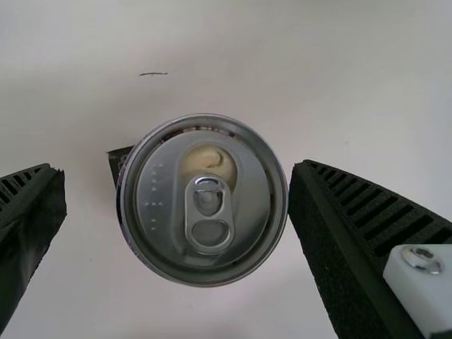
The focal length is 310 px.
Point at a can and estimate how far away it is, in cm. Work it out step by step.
Pixel: (202, 188)
Edge pixels: (202, 114), (202, 286)
Span in the image = 286 - 114 = 172 px
Actual span: about 5.5 cm
Distance = focal length * actual span / span in the image = 310 * 5.5 / 172 = 9.9 cm
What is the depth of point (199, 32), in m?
0.27
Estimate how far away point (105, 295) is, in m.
0.23
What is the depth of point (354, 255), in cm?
7.4
